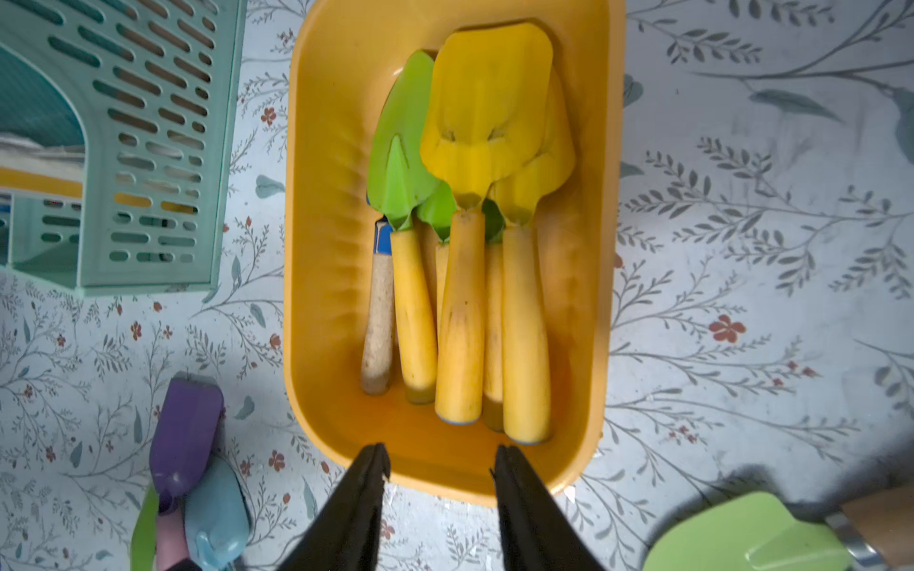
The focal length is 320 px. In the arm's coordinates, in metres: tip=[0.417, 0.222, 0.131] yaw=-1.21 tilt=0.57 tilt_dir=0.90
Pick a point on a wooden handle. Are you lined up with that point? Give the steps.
Wooden handle: at (525, 349)
Spot straight below the gripper: (495, 378)
Offset right in the picture ≈ 0.018 m
Offset up in the picture ≈ 0.020 m
Picture right, in the arm's axes = (cos(yaw), sin(yaw)) = (cos(-1.21), sin(-1.21)) = (0.353, -0.936)
Picture up, in the arm's axes = (-sin(yaw), cos(yaw)) = (0.936, 0.353)
Move = offset right × picture right + offset up × picture up = 0.018 × (0.353, -0.936) + 0.020 × (0.936, 0.353) = (0.025, -0.010) m
Goal = tip + move = (0.417, 0.222) + (0.025, -0.010) = (0.442, 0.212) m
Distance to move = √(0.025² + (-0.010)²) = 0.027 m
Lined up (within 0.02 m)? 0.027 ≥ 0.02, so no
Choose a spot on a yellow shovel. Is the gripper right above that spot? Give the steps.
Yellow shovel: at (490, 76)
Spot straight below the gripper: (495, 378)
Offset right in the picture ≈ 0.001 m
Offset up in the picture ≈ 0.149 m
Picture right, in the arm's axes = (cos(yaw), sin(yaw)) = (cos(-1.21), sin(-1.21)) = (0.353, -0.936)
Picture up, in the arm's axes = (-sin(yaw), cos(yaw)) = (0.936, 0.353)
Move = offset right × picture right + offset up × picture up = 0.001 × (0.353, -0.936) + 0.149 × (0.936, 0.353) = (0.140, 0.052) m
Goal = tip + move = (0.417, 0.222) + (0.140, 0.052) = (0.557, 0.274) m
Distance to move = √(0.140² + 0.052²) = 0.149 m
Lined up (within 0.02 m)? 0.149 ≥ 0.02, so no
